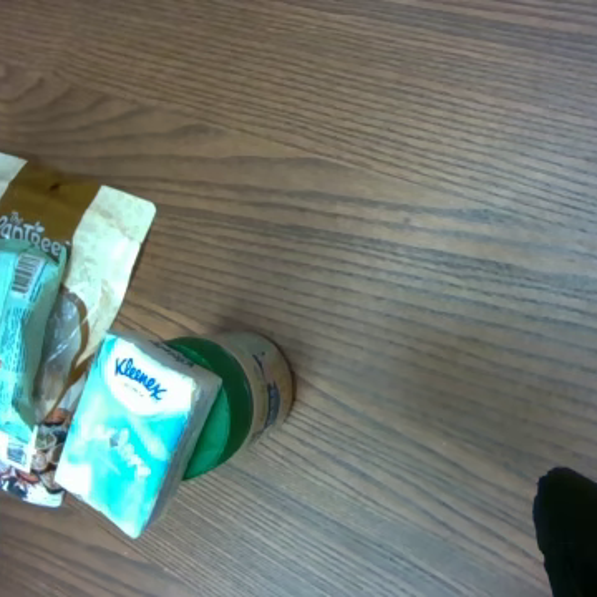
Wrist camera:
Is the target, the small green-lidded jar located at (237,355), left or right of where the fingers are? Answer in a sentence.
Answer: Horizontally, the small green-lidded jar located at (237,355) is offset from the gripper to the left.
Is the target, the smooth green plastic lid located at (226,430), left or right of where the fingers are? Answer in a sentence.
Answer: Horizontally, the smooth green plastic lid located at (226,430) is offset from the gripper to the left.
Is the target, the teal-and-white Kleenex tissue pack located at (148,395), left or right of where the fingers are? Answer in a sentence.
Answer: Horizontally, the teal-and-white Kleenex tissue pack located at (148,395) is offset from the gripper to the left.
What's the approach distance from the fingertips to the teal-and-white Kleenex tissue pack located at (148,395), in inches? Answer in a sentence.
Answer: In the gripper's forward direction, the gap from the tips to the teal-and-white Kleenex tissue pack located at (148,395) measures 4 inches.
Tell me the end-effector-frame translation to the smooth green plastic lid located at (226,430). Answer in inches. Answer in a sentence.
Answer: It's 1 inch left, 3 inches down and 5 inches forward in the gripper's frame.
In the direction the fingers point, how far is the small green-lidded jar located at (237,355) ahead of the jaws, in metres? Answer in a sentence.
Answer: Along the tool axis, the small green-lidded jar located at (237,355) sits beyond the tool tip by 0.16 metres.
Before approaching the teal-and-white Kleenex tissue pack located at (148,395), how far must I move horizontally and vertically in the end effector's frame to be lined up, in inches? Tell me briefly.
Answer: Go 2 inches left and 2 inches down.
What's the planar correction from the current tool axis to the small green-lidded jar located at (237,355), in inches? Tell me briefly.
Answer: Move 1 inch left and 3 inches down.
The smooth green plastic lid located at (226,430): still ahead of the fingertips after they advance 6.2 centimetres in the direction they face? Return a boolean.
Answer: true
